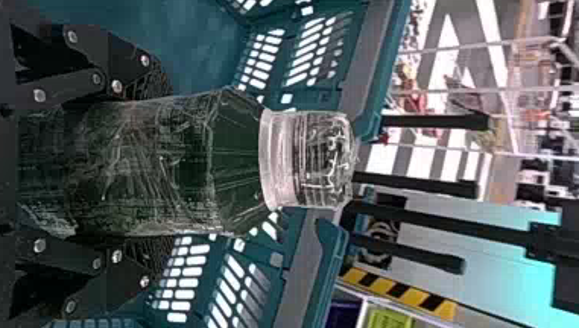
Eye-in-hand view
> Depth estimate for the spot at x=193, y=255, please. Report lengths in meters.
0.385 m
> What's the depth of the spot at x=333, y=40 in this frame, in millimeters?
363 mm
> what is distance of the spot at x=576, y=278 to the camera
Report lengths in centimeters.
90.4 cm
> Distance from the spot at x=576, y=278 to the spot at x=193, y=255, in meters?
1.077 m
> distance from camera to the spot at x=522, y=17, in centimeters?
494.0 cm
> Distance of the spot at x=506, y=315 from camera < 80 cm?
no
